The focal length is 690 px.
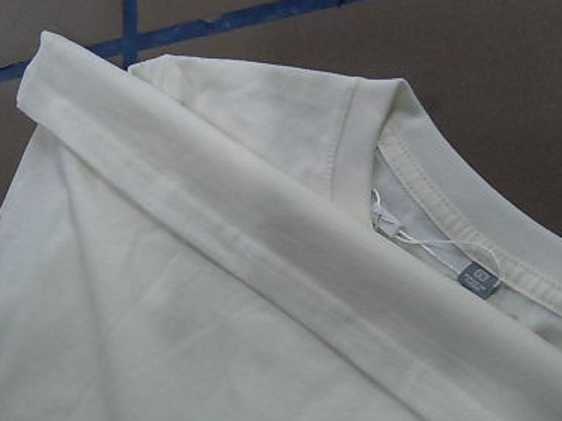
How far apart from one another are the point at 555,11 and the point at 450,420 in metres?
0.18

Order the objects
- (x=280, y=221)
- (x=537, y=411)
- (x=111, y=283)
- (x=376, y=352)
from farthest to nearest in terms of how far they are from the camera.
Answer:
1. (x=111, y=283)
2. (x=280, y=221)
3. (x=376, y=352)
4. (x=537, y=411)

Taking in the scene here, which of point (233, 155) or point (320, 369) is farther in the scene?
point (233, 155)

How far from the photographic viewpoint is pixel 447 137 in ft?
1.02

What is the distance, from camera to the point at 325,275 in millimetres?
312

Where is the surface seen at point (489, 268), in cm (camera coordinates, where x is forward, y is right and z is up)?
(29.4, 8.8, -2.5)

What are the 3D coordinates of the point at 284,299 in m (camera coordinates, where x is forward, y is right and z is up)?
(0.321, 0.002, -0.042)

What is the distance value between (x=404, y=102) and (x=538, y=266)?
9.3 cm

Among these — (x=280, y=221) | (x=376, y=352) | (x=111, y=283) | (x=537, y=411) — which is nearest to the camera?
(x=537, y=411)

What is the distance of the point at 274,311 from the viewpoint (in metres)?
0.33

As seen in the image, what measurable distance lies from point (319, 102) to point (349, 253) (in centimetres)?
7.6

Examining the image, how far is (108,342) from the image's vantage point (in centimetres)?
35.1

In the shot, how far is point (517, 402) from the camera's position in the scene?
0.896 ft

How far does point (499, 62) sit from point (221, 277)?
160mm

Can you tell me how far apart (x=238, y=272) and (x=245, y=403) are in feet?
0.20

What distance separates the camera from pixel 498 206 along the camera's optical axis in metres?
0.30

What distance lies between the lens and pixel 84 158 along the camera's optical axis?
0.38 meters

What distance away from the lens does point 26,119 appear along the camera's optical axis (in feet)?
1.34

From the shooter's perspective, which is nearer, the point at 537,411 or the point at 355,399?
the point at 537,411

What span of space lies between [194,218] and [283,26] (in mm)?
105

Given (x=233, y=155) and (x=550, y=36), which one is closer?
(x=550, y=36)

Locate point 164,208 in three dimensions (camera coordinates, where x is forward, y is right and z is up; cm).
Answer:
(35.0, -5.9, 0.1)

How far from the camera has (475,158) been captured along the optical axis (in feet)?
1.00
